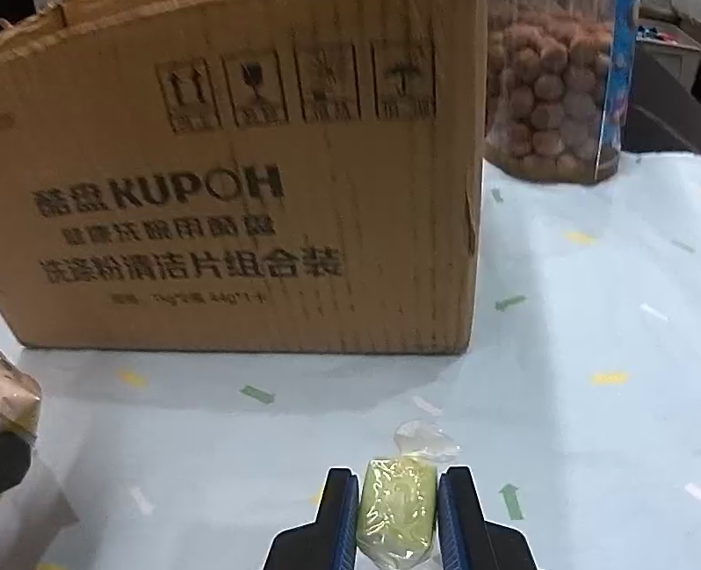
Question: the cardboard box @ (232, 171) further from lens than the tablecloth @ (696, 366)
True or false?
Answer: False.

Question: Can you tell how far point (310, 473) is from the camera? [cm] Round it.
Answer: 19

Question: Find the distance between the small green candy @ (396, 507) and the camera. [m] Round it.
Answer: 0.11

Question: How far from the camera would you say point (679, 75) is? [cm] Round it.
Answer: 132

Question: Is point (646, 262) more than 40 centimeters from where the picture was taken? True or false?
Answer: False.

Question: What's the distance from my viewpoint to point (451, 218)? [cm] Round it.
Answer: 17

